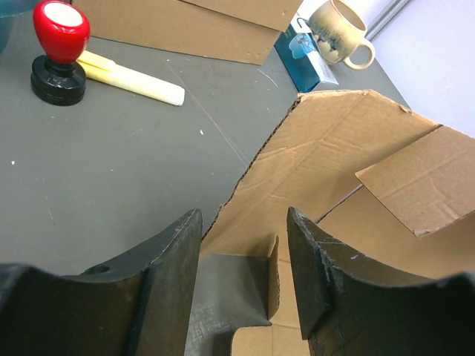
Before grasping the box at (349, 156), does the gripper need to go left?

no

tcp to the box at (349, 156) along the approach axis, how far
Answer in meters. Digits only.

0.041

